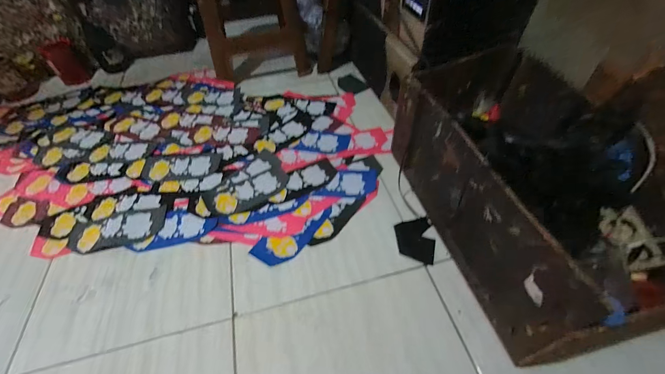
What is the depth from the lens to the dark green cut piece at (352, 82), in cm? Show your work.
Opposite edges: (338, 77), (361, 92)
True span parallel to the image plane ≈ 9.9 cm
Apparent span = √((361 − 338)² + (92 − 77)²) = 27 px
Focal length ≈ 300 px
Depth = focal length × true span / apparent span = 300 × 9.9 / 27 = 110.0 cm
